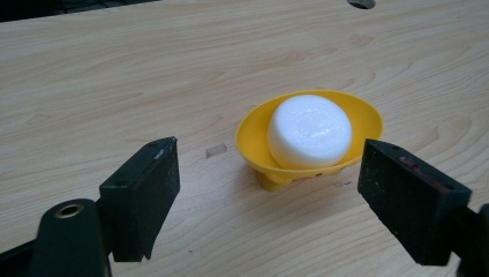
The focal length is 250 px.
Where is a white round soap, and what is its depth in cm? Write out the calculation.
Pixel: (309, 127)
Edges: (268, 132), (351, 132)
Size in the image = 351 - 268 = 83 px
True size: about 6.4 cm
Distance from the camera = focal length * true size / size in the image = 250 * 6.4 / 83 = 19.3 cm
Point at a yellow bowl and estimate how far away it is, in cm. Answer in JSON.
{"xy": [276, 177], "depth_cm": 19.0}
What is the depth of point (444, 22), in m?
0.399
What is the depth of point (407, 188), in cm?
7.3
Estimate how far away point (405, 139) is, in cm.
27.1
